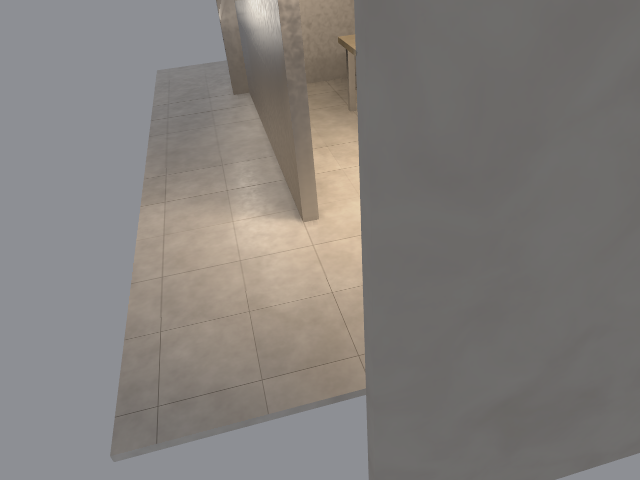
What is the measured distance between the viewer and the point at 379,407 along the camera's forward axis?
4.138 feet

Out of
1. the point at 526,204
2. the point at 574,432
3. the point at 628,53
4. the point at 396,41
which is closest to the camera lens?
the point at 396,41

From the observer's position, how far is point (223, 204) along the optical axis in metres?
3.731

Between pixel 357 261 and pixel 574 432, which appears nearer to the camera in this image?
pixel 574 432

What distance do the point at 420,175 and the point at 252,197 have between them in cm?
300.8

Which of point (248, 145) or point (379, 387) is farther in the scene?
point (248, 145)

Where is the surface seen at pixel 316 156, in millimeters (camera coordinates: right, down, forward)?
(-32, -765, 4308)

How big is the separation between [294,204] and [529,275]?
8.707 ft

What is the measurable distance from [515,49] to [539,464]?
5.050 feet

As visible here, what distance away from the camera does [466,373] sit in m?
1.273

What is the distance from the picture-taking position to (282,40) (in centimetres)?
270.2

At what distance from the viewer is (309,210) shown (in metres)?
3.389

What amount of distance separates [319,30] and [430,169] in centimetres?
544.0

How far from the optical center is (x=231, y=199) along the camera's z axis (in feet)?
12.422

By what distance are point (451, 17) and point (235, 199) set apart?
3179mm

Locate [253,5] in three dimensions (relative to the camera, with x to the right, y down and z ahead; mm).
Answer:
(-521, -1837, 3683)

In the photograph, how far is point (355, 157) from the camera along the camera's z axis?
4.231 meters

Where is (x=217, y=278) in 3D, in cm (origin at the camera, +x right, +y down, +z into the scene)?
(-65.0, 24.4, 298.5)

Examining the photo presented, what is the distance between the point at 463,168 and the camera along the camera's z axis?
89.2 centimetres

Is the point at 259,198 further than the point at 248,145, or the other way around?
the point at 248,145

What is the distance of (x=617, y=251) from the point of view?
114.3cm

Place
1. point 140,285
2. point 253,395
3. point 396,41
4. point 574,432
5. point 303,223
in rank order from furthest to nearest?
point 303,223 > point 140,285 > point 253,395 > point 574,432 > point 396,41

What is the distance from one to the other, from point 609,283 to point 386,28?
919 mm
